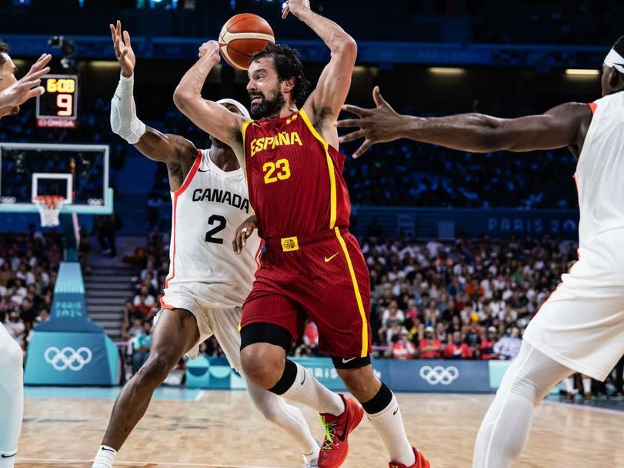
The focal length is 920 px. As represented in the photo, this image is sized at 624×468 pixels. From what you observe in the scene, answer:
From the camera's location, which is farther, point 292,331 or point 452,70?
point 452,70

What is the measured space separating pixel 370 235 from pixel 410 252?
1.97 m

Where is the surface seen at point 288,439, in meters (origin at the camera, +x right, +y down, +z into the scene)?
(-0.22, 1.96, 8.82)

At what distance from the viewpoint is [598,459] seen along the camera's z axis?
7.92 m

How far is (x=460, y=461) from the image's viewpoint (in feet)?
24.3

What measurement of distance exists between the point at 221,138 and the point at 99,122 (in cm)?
2516

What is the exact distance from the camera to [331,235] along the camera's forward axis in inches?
197

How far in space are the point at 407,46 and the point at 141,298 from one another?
13.5m

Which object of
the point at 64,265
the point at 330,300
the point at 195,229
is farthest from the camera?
the point at 64,265

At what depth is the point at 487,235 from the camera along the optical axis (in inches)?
1053

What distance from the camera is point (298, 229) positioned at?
4939 mm

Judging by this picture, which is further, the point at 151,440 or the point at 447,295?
the point at 447,295

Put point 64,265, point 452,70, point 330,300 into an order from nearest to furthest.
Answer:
point 330,300 < point 64,265 < point 452,70

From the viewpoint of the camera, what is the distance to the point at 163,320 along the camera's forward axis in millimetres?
5610

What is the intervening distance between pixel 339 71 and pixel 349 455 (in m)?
3.72

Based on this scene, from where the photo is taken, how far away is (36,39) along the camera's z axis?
90.1 ft

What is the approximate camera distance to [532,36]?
29984 mm

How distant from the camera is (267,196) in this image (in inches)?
196

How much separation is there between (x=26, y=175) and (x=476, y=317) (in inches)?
395

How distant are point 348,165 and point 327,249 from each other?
938 inches

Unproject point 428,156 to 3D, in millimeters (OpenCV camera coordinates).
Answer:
(3757, -2489, 29866)

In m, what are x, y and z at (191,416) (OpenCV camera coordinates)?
(-1.48, 2.23, 11.26)

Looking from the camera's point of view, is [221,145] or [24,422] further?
[24,422]
